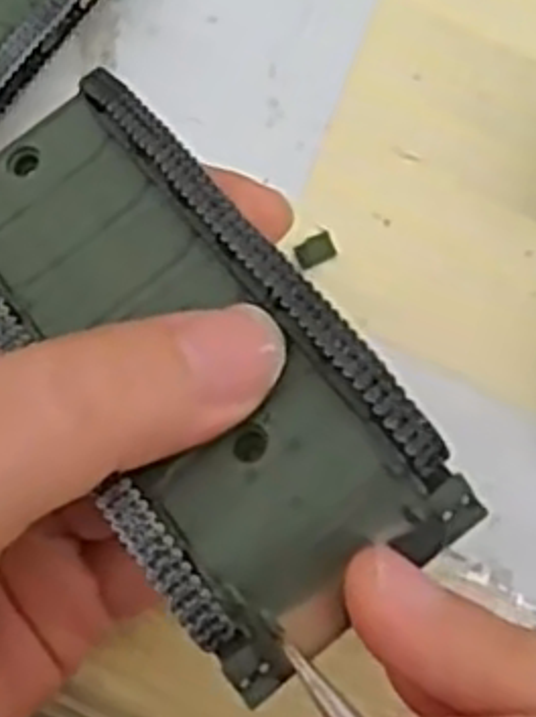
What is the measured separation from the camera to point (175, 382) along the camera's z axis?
0.164 m

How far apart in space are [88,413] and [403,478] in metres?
0.045

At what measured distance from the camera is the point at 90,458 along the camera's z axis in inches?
6.40

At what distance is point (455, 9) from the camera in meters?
0.259

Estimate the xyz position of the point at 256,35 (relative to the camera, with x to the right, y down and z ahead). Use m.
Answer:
(-0.002, -0.071, 0.254)

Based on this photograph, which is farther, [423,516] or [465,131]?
[465,131]

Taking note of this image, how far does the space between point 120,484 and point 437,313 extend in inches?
4.16

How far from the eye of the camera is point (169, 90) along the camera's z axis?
0.249 m

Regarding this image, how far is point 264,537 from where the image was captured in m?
0.169

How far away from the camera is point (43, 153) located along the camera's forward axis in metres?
0.199

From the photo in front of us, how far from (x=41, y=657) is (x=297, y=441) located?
68 mm

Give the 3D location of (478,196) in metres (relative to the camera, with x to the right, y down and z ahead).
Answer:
(0.045, -0.035, 0.256)

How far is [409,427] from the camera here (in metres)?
0.168

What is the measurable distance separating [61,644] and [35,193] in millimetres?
78

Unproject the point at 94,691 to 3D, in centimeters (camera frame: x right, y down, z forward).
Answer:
(-3.4, 6.3, 23.8)

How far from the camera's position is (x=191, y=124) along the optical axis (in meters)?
0.249

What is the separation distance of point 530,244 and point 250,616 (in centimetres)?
12.0

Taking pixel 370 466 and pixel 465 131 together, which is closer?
pixel 370 466

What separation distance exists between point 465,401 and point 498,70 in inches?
2.84

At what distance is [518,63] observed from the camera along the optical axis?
0.849 ft
